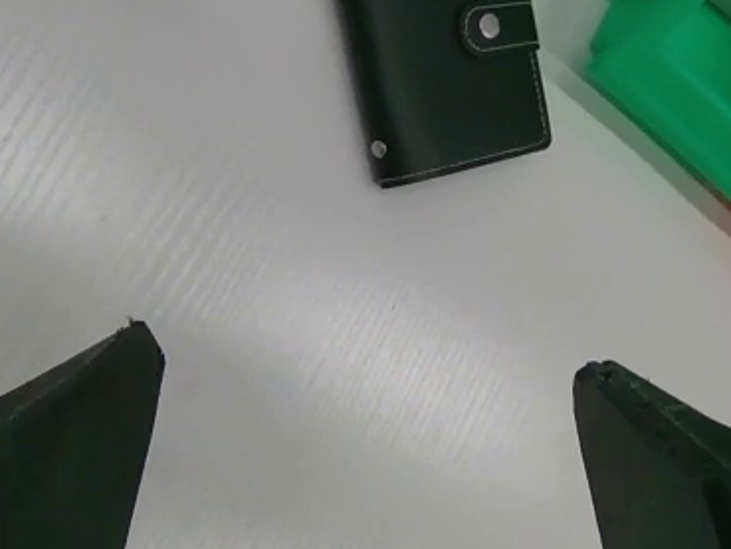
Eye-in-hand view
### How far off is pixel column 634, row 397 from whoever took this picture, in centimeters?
~11.5 cm.

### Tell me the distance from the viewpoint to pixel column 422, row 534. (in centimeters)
~32.8 cm.

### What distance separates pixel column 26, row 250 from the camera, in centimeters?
~26.2 cm.

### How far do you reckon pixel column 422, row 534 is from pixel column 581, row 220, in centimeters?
~15.7 cm.

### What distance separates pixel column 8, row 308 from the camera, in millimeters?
~260 mm.

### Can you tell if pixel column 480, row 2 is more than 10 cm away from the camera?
Yes.

